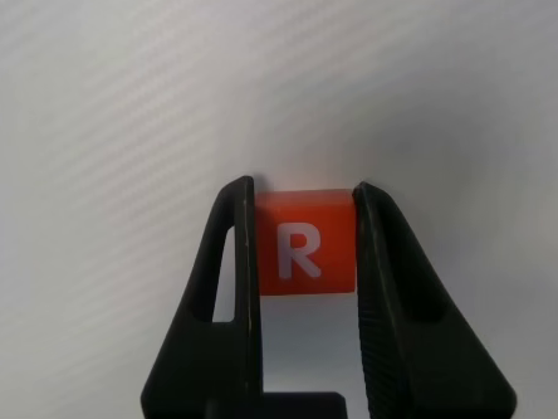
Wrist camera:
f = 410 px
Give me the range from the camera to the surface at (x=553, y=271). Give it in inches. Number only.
5.4
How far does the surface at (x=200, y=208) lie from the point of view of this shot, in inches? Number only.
5.1
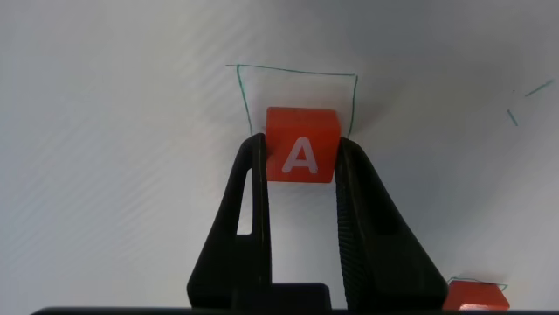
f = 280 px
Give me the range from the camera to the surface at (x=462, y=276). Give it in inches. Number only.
7.2
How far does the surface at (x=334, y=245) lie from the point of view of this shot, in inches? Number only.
6.7
